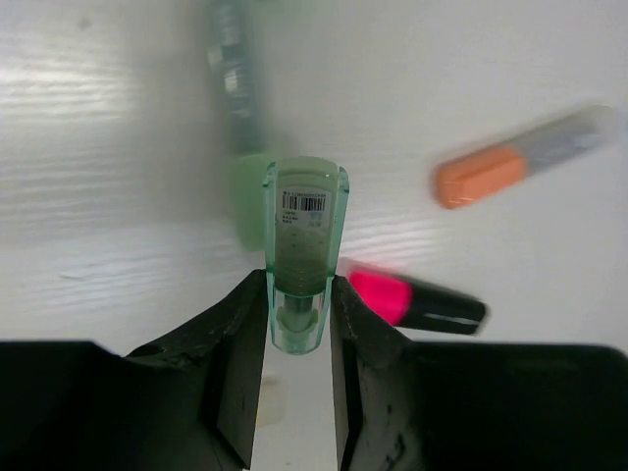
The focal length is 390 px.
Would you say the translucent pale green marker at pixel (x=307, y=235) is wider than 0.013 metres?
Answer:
Yes.
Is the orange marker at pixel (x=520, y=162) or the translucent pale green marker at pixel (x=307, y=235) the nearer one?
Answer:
translucent pale green marker
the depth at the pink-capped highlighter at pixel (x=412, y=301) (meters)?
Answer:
0.212
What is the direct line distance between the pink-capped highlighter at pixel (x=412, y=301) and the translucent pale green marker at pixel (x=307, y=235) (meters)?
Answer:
0.107
